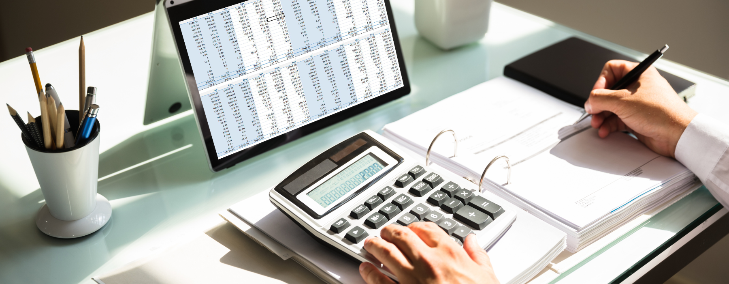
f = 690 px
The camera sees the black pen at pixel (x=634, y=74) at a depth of 31 inches.
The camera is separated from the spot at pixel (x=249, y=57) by 29 inches.
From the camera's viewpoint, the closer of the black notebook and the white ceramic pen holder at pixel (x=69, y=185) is the white ceramic pen holder.
